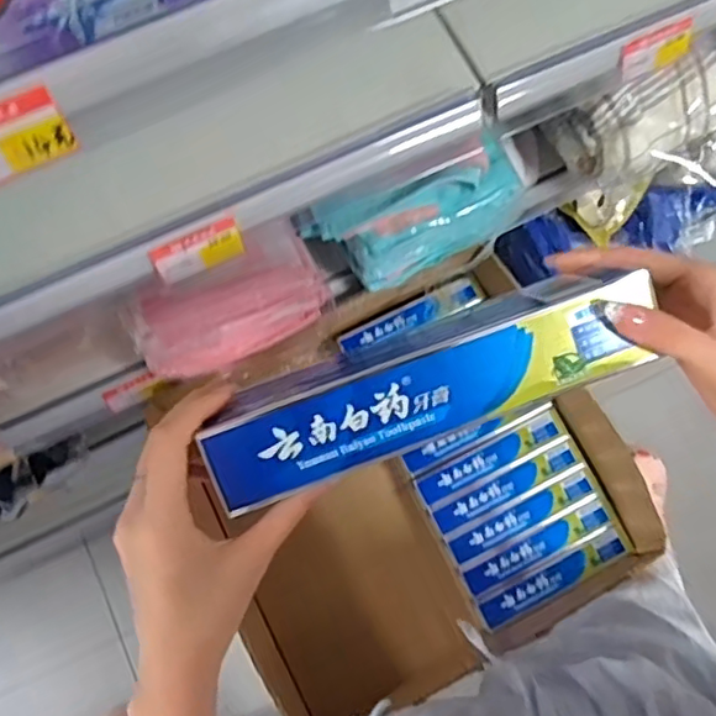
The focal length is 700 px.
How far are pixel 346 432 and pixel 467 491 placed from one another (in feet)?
1.57

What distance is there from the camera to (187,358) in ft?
2.26

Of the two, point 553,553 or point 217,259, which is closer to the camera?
point 217,259

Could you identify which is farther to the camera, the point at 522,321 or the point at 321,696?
the point at 321,696

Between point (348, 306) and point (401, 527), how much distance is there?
0.26 m

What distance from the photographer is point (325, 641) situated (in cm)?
77.7

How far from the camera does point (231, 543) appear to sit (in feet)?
1.08

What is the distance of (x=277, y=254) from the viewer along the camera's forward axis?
647 mm

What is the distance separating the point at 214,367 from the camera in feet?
2.32

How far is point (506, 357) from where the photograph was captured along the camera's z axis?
1.109ft

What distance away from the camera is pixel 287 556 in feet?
2.57

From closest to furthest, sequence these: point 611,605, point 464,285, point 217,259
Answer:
1. point 217,259
2. point 611,605
3. point 464,285

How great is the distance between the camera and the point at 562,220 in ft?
3.65

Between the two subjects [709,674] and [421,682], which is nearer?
[709,674]

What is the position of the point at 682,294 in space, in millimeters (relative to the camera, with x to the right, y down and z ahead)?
(175, -34, 378)

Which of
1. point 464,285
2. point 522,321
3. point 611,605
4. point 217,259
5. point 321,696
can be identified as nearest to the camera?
point 522,321

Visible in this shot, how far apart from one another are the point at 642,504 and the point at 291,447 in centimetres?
54.6

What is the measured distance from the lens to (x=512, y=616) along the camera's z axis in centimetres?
75.3

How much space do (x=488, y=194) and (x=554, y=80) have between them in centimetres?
18.8

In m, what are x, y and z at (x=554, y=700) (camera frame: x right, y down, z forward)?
(0.116, 0.201, 0.412)

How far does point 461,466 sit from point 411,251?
0.834 feet

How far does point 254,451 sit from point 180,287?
326mm

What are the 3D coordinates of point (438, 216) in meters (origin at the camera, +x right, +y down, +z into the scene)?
(0.077, -0.135, 0.670)
